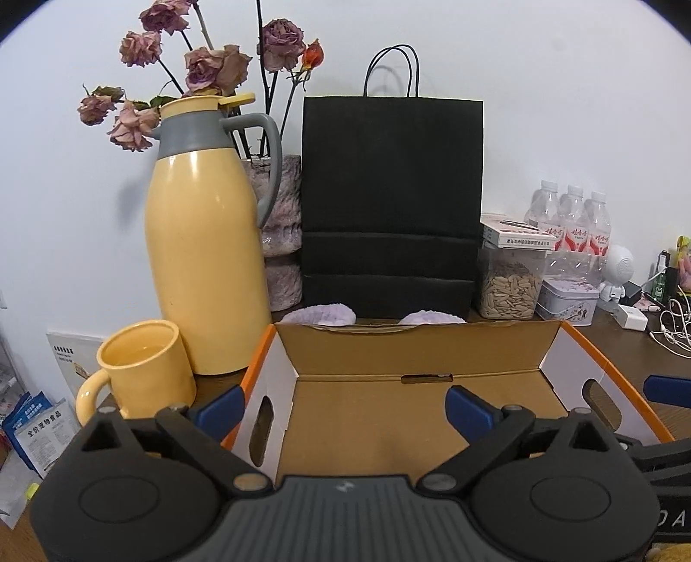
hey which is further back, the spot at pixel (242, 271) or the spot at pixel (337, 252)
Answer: spot at pixel (337, 252)
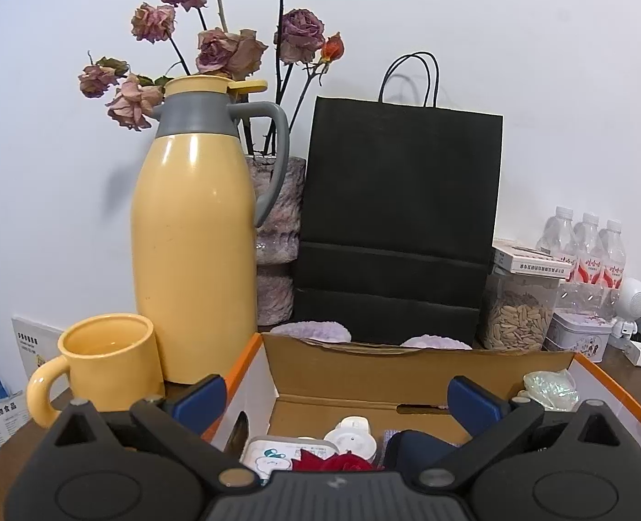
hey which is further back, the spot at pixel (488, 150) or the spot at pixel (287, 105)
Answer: spot at pixel (287, 105)
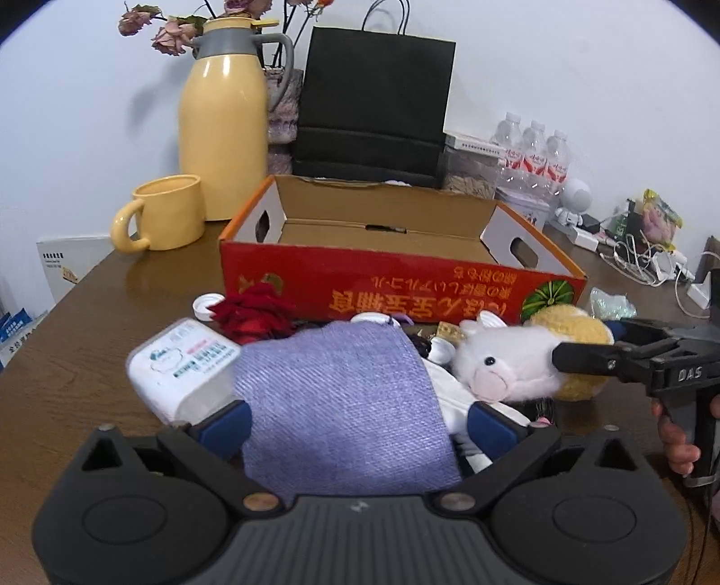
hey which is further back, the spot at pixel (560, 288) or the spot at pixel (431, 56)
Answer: spot at pixel (431, 56)
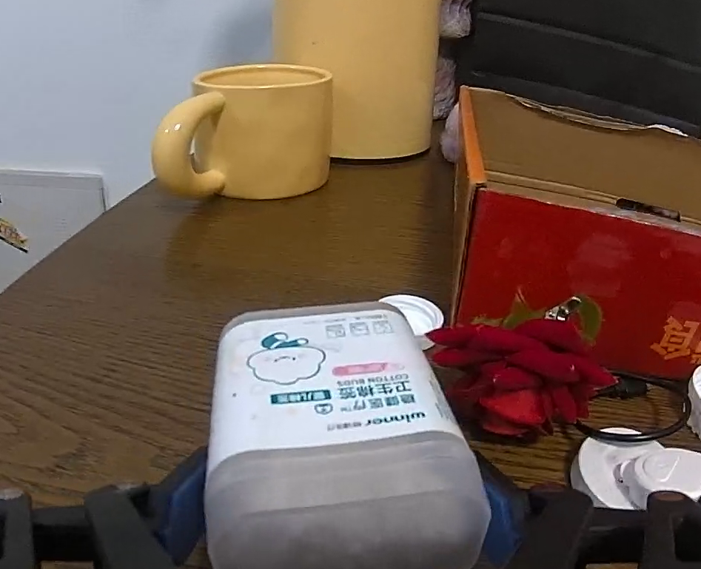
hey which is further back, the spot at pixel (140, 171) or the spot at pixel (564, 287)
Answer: spot at pixel (140, 171)
